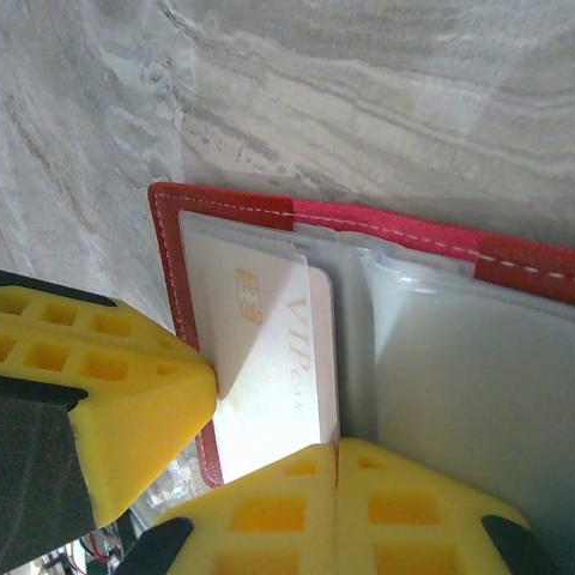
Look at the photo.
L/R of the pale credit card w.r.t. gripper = left
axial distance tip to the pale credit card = 1.9 cm
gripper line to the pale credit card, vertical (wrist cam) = 2.6 cm up
